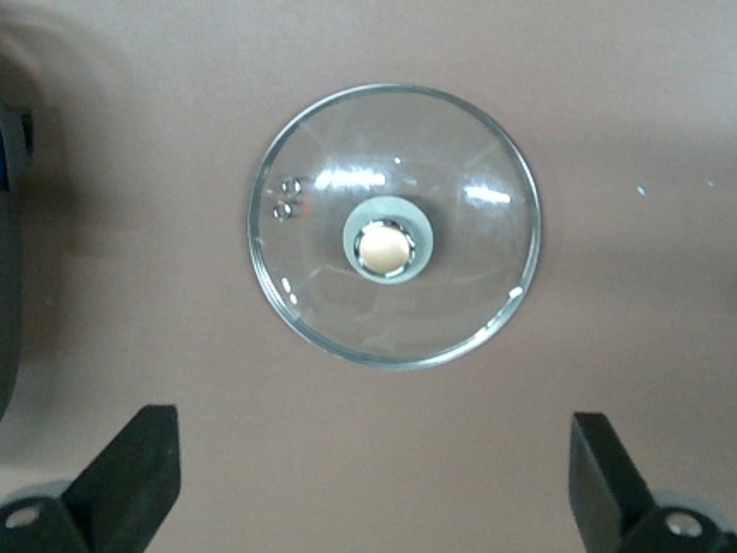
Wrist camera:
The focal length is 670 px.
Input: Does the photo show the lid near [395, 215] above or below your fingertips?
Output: Above
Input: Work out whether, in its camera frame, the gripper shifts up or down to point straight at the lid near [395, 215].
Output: Up
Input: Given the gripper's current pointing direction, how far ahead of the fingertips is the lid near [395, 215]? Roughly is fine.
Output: 340 mm
